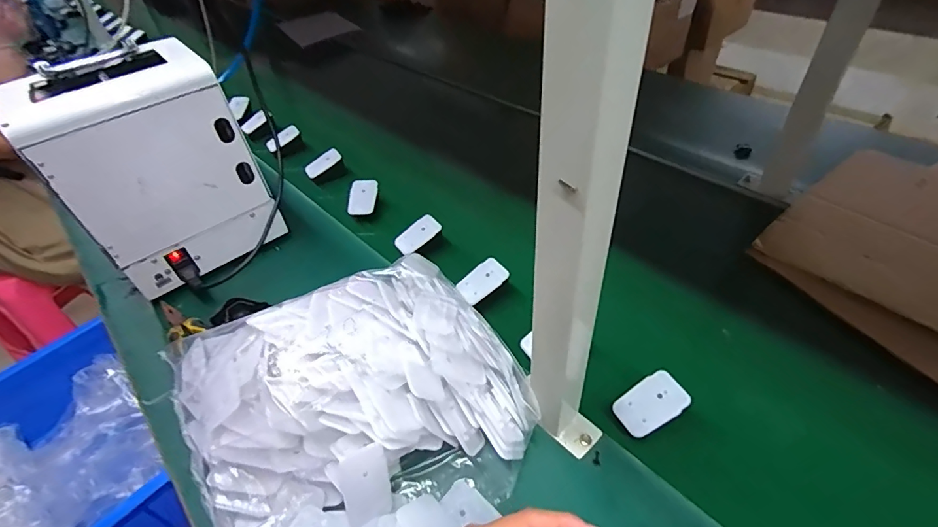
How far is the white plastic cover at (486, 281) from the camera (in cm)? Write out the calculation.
Opposite edges: (463, 297), (501, 264)
Real size: about 6.6 cm
Apparent size = sqrt((501 - 463)^2 + (297 - 264)^2) = 50 px
Focal length: about 460 px
Depth = focal length * real size / apparent size = 460 * 6.6 / 50 = 60.7 cm
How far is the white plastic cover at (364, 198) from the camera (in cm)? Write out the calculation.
Opposite edges: (362, 179), (362, 216)
Real size: about 6.0 cm
Apparent size = 216 - 179 = 37 px
Depth = focal length * real size / apparent size = 460 * 6.0 / 37 = 74.6 cm
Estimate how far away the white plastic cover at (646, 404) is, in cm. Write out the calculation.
Opposite edges: (623, 426), (678, 383)
Real size: about 7.1 cm
Apparent size = sqrt((678 - 623)^2 + (426 - 383)^2) = 70 px
Depth = focal length * real size / apparent size = 460 * 7.1 / 70 = 46.7 cm
